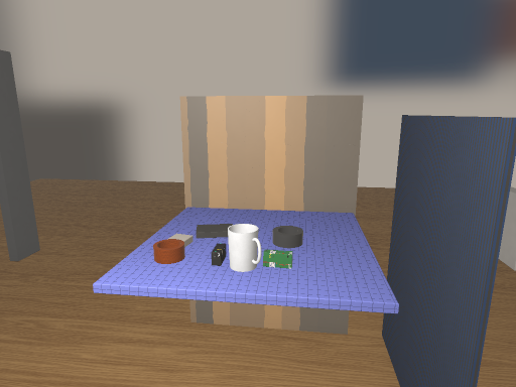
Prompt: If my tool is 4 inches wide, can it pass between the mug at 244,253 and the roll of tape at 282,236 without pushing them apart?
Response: Yes.

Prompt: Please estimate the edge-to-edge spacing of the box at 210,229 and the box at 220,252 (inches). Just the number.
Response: 7

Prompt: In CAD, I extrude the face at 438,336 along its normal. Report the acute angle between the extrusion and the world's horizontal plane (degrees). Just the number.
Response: 0

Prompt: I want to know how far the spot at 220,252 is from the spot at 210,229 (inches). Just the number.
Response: 12

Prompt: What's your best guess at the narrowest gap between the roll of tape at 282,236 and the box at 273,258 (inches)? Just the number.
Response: 5

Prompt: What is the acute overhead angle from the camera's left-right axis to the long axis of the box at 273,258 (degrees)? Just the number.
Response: 10

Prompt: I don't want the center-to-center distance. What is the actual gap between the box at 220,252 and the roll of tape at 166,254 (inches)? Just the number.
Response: 4

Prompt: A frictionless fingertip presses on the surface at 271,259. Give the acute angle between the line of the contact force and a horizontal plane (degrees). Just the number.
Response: 0

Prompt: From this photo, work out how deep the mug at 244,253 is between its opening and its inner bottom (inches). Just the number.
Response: 5

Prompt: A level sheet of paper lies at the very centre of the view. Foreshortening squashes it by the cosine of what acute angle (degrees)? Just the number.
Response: 77

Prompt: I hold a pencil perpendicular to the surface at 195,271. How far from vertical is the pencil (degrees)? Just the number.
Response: 0

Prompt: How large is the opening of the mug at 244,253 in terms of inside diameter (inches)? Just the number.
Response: 3

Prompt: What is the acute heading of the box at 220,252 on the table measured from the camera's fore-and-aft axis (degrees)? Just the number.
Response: 7

